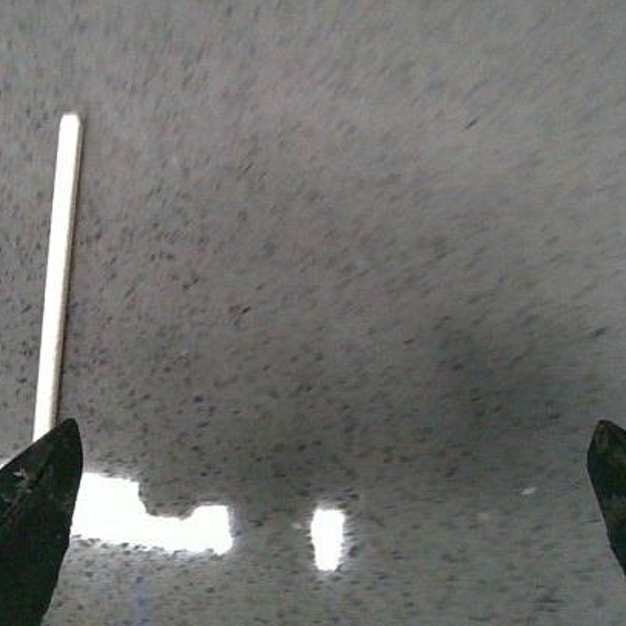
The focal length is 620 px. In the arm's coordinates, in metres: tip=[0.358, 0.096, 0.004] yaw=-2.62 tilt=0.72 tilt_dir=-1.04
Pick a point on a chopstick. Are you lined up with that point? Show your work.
Chopstick: at (56, 276)
Going straight down, the gripper lands at: (295, 427)
Offset right in the image ≈ -0.084 m
Offset up in the image ≈ 0.051 m
Image right, in the arm's axes = (cos(yaw), sin(yaw)) = (cos(-2.62), sin(-2.62)) = (-0.867, -0.498)
Image up, in the arm's axes = (-sin(yaw), cos(yaw)) = (0.498, -0.867)
Move = offset right × image right + offset up × image up = -0.084 × (-0.867, -0.498) + 0.051 × (0.498, -0.867) = (0.098, -0.002) m
Target = tip + move = (0.358, 0.096) + (0.098, -0.002) = (0.456, 0.094) m
Distance to move = √(0.098² + (-0.002)²) = 0.098 m
Lined up (within 0.02 m)? 0.098 ≥ 0.02, so no
